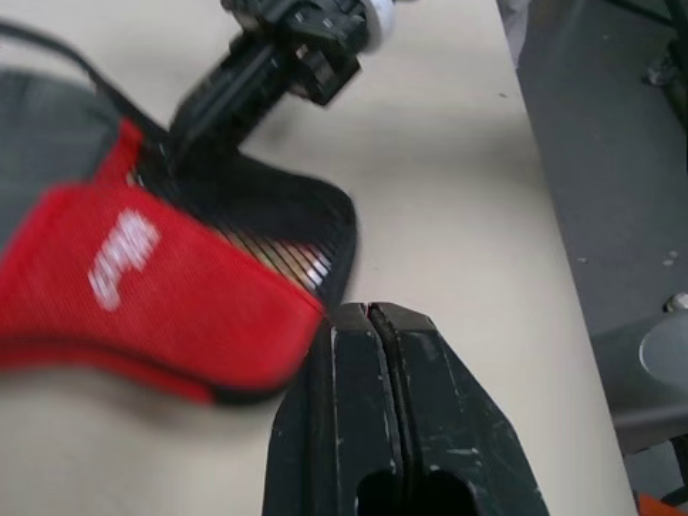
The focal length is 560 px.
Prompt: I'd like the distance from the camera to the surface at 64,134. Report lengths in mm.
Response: 260 mm.

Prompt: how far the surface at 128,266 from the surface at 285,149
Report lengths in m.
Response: 0.135 m.

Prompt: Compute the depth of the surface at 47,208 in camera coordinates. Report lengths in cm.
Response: 21.1 cm.

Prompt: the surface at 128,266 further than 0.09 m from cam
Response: Yes.

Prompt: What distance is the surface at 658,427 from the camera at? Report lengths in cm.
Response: 36.7 cm.

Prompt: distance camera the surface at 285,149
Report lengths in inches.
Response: 12.3 in.

